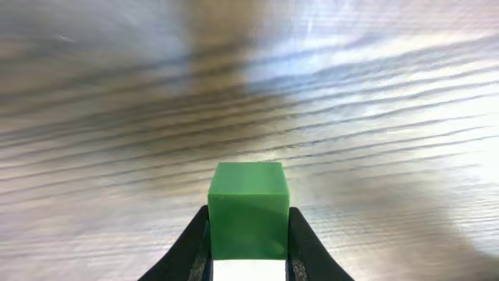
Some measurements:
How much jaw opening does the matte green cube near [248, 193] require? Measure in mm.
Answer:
About 25 mm, judging by the image.
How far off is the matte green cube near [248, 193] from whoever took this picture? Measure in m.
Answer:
Roughly 0.080 m from the viewpoint.
